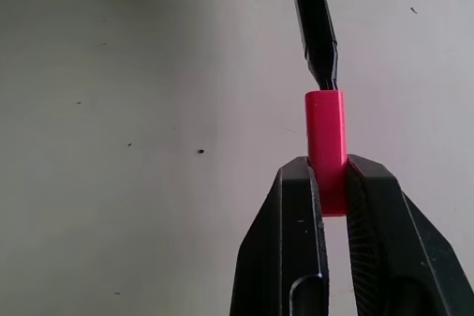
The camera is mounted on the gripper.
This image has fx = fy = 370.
> What size is the small red cap @ <324, 141> along its longest edge?
Roughly 0.033 m.
